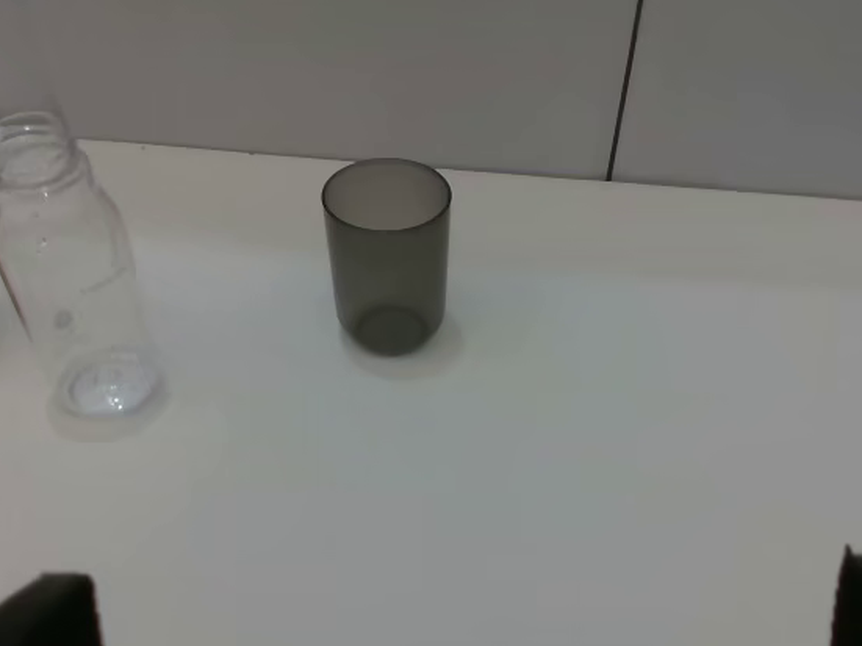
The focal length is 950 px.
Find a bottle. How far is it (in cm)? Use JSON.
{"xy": [58, 235], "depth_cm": 44.7}
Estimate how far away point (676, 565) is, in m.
0.476
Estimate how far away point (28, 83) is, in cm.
76.6
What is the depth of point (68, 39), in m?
0.731
